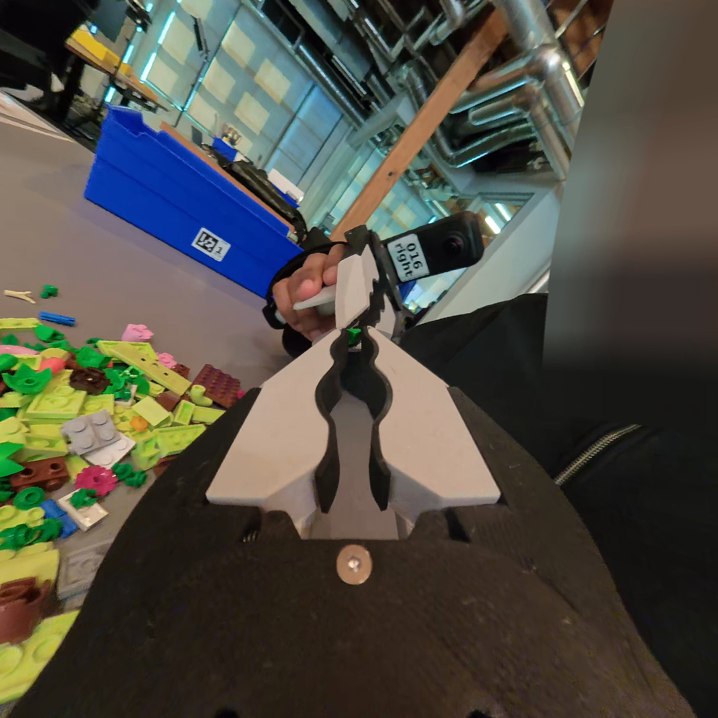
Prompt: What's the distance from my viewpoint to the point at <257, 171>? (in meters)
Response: 1.60

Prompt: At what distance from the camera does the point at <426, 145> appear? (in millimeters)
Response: 3882

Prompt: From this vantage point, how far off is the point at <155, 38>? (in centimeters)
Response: 493

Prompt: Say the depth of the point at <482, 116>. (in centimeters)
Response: 267

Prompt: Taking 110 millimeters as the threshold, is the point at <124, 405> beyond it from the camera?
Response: Yes.

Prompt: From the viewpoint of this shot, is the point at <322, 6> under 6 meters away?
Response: Yes.

